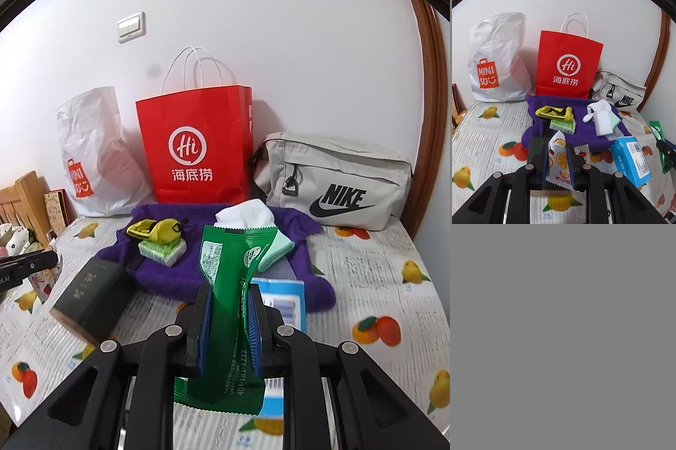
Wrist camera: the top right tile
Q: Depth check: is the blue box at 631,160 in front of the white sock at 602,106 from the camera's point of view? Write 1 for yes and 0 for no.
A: 1
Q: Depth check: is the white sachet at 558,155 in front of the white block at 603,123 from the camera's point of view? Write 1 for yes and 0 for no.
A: 1
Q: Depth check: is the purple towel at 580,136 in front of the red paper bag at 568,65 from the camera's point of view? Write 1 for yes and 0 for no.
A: 1
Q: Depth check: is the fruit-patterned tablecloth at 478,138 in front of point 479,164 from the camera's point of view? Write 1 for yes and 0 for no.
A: 0
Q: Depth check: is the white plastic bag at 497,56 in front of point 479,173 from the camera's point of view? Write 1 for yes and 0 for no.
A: 0
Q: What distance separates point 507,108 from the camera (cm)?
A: Looks like 34.1 cm.
